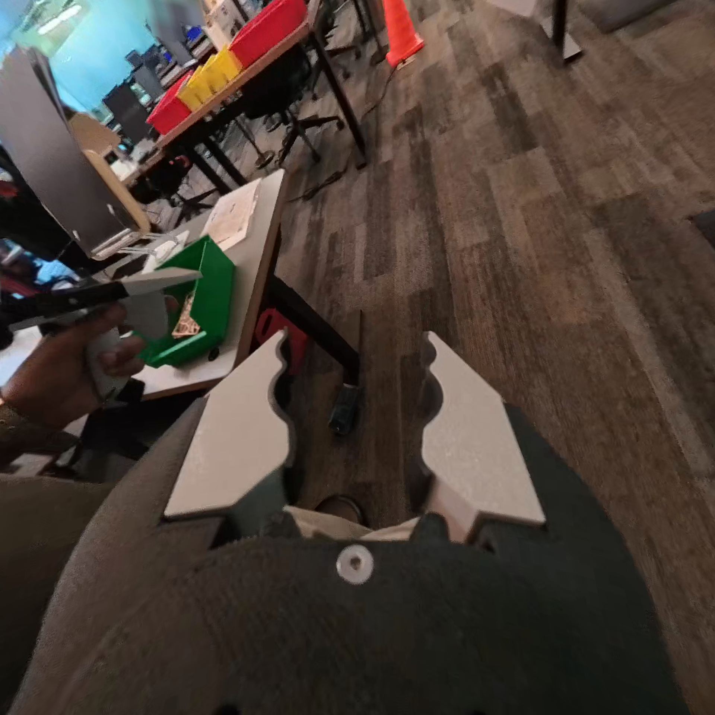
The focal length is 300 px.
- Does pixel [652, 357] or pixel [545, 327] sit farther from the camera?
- pixel [545, 327]
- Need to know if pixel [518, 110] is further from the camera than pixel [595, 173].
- yes
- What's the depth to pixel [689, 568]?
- 0.69 m
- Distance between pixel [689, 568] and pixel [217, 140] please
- 5.66 m
